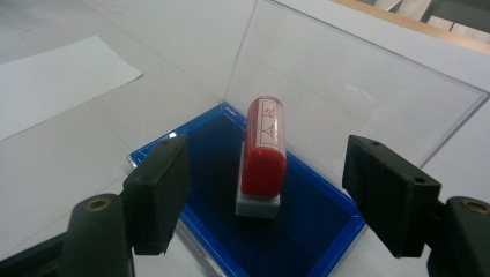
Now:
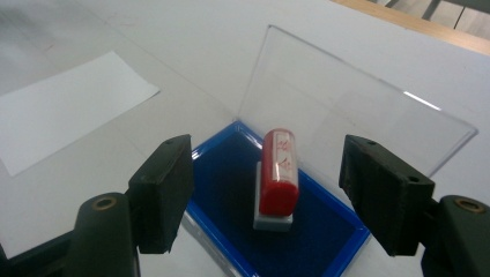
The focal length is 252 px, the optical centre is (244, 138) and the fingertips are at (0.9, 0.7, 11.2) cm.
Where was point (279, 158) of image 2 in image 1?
[264, 125]
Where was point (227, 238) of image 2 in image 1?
[205, 225]
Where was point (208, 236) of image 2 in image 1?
[185, 223]
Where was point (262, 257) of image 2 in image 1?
[244, 246]
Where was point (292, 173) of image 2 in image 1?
[279, 142]
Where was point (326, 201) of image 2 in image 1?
[317, 185]
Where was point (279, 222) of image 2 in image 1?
[264, 205]
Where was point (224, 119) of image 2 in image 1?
[209, 102]
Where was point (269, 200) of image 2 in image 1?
[253, 174]
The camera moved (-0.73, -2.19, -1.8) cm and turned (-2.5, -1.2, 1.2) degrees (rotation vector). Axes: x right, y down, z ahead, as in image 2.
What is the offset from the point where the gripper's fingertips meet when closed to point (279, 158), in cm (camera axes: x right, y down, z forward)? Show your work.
Match in image 1: (264, 125)
Lens distortion: small
Without the rotation = (264, 125) rotated by (2.5, 1.2, -1.2) degrees = (269, 113)
Parallax in y = 113 − 158 = -45 px
Pixels from centre = 113 − 138 = -25 px
Depth = (focal length × move down − pixels from centre × move ahead) / parallax = (252 × (-2.19) − (-25) × (-1.8)) / (-45) = (-551.88 − 45) / (-45) = -596.88 / (-45) = 13.3 cm
Right of the camera = (x − centre x) × depth / focal length = (279 − 244) × 13.3 / 252 = 1.8 cm
Down from the camera = (y − centre y) × depth / focal length = (158 − 138) × 13.3 / 252 = 1.1 cm
Offset = (right, down, depth) − fingertips = (1.8, 1.1, 13.3) − (0.9, 0.7, 11.2) = (0.9, 0.4, 2.1) cm
Would closing now pinch that exact spot? no
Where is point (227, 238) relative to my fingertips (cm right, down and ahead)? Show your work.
Match in image 1: (205, 225)
Lens distortion: small
Without the rotation = (205, 225) rotated by (2.5, 1.2, -1.2) degrees = (213, 213)
Parallax in y = 213 − 238 = -25 px
Pixels from centre = 213 − 138 = 75 px
Depth = (focal length × move down − pixels from centre × move ahead) / parallax = (252 × (-2.19) − 75 × (-1.8)) / (-25) = (-551.88 − (-135)) / (-25) = -416.88 / (-25) = 16.7 cm
Right of the camera = (x − centre x) × depth / focal length = (227 − 244) × 16.7 / 252 = -1.1 cm
Down from the camera = (y − centre y) × depth / focal length = (238 − 138) × 16.7 / 252 = 6.6 cm
Offset = (right, down, depth) − fingertips = (-1.1, 6.6, 16.7) − (0.9, 0.7, 11.2) = (-2.0, 5.9, 5.5) cm
Would closing now pinch that exact spot? no
